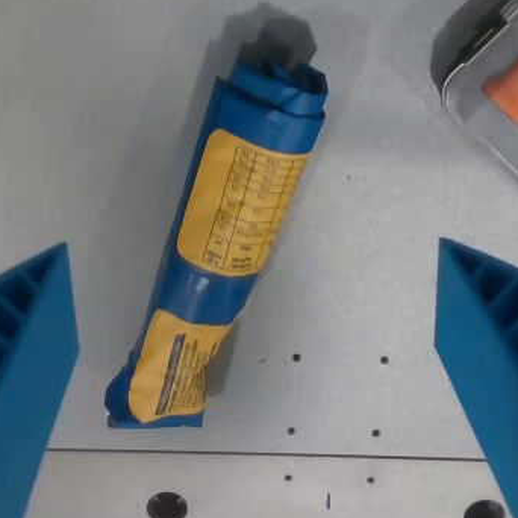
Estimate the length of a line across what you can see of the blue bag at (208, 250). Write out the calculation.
Physical size: about 15.2 cm
Edges: (138, 427), (290, 50)
Size in the image = sqrt((290 - 138)^2 + (427 - 50)^2) = 406 px
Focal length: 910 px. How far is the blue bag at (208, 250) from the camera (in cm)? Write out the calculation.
Distance from the camera = focal length * physical size / size in the image = 910 * 15.2 / 406 = 34.1 cm
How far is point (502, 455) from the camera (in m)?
0.130
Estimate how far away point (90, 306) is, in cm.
36.2
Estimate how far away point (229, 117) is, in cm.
30.1
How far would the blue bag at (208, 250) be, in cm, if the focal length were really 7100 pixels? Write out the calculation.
Distance from the camera = focal length * physical size / size in the image = 7100 * 15.2 / 406 = 265.8 cm
